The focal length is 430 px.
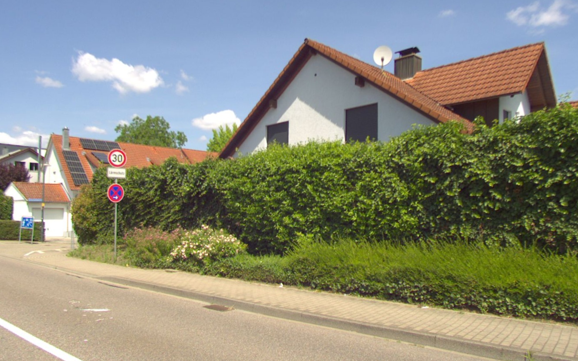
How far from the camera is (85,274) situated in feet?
38.0

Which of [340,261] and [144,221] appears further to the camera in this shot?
[144,221]

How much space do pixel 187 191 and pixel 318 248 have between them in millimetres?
5376

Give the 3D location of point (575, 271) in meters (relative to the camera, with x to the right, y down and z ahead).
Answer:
(4.07, 1.27, 6.37)

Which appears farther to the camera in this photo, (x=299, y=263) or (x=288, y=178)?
(x=288, y=178)

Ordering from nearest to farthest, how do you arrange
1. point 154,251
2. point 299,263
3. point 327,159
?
point 299,263 < point 327,159 < point 154,251

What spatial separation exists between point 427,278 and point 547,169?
8.49 feet

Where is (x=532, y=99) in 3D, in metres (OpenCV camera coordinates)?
(9.45, -3.03, 17.67)

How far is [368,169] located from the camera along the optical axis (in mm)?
9167

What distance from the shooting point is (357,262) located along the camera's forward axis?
26.4ft

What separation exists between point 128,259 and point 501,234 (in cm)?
1061

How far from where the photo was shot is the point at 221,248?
33.5 feet

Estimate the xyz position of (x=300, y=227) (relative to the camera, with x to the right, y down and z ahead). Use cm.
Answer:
(25, 104, 987)

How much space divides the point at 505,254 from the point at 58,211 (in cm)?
3260

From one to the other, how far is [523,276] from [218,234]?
7.09 metres

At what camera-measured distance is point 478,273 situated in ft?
22.1

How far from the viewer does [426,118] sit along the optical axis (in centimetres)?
1386

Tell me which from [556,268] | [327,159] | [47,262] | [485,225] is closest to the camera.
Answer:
[556,268]

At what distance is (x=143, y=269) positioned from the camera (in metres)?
12.3

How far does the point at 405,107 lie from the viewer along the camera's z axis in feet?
47.1

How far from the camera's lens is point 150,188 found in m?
14.5

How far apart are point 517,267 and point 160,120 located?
241ft
